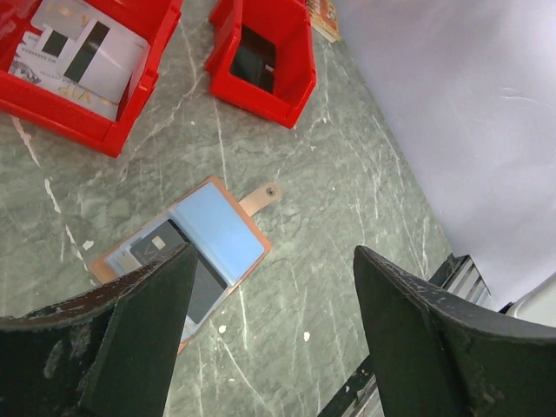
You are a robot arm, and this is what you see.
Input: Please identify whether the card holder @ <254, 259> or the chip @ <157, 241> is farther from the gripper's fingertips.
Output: The card holder
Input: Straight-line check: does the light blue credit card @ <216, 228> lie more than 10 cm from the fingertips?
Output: Yes
